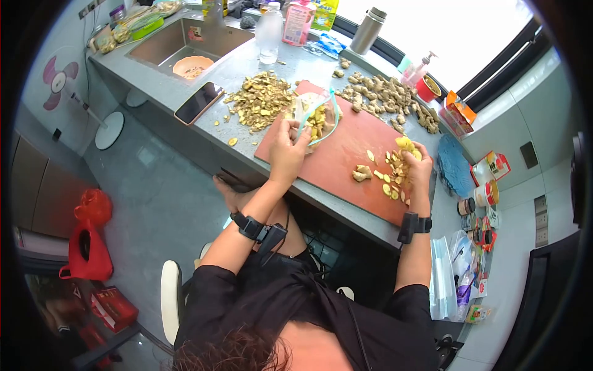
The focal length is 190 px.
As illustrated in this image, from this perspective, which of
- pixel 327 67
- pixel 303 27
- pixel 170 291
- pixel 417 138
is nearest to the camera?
pixel 170 291

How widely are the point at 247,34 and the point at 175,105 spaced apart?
53.1 cm

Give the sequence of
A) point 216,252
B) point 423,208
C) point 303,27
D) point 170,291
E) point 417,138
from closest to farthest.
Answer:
point 216,252 → point 423,208 → point 170,291 → point 303,27 → point 417,138

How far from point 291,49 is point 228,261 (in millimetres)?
707

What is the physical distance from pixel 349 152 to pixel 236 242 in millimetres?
350

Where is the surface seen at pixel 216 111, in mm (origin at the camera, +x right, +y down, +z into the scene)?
(-214, -184, 447)

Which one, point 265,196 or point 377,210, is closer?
point 265,196

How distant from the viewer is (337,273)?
105.8 cm

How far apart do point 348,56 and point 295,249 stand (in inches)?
29.53

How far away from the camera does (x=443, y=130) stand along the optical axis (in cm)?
64.5

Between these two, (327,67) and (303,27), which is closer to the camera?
(303,27)

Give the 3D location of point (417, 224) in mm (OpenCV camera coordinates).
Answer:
(262, 94, 347)

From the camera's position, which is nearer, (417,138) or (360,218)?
(360,218)

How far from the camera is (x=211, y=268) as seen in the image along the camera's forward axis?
291 millimetres

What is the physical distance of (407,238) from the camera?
340 mm

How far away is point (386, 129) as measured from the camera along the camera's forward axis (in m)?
0.538

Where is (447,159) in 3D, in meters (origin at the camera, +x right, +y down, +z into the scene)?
(0.628, -0.093, 0.604)

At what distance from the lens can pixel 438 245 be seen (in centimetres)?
45.1

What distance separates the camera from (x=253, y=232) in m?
0.328

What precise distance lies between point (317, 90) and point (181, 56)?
0.858m

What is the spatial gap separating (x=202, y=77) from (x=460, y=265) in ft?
3.508

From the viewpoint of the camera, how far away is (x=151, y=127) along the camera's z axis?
1.044 metres

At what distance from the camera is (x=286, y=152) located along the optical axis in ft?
1.097
